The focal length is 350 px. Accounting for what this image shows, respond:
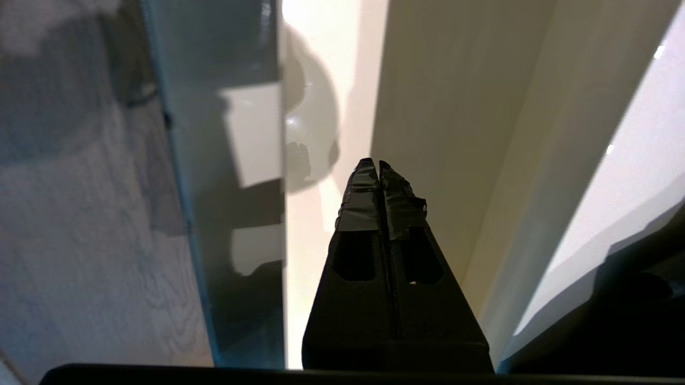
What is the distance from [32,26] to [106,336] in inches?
18.78

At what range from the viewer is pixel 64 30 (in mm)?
359

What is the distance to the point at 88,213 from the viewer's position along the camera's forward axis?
0.46 metres

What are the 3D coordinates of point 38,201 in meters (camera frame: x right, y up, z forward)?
(-0.391, -0.009, 0.434)

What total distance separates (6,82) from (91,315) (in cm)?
36.1

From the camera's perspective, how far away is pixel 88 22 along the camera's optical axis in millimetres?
362

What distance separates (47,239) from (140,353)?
0.923ft

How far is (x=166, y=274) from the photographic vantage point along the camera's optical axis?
0.55 metres

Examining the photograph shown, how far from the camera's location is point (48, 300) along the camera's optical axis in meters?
0.50

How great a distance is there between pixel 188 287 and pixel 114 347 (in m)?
0.17

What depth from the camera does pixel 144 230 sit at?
50.3cm

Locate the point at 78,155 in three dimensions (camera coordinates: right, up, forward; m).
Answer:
(-0.331, 0.048, 0.424)

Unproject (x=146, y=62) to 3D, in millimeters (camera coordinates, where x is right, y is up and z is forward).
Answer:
(-232, 154, 401)

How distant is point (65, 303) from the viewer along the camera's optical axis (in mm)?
515

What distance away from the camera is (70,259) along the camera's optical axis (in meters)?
0.48

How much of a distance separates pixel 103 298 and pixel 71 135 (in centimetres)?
27.1

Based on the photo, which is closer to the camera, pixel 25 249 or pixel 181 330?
pixel 25 249

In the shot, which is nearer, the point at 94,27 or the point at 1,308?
the point at 94,27

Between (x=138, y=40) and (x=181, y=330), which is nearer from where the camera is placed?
(x=138, y=40)

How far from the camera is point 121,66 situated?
392mm

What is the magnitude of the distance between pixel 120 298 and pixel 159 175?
0.766ft
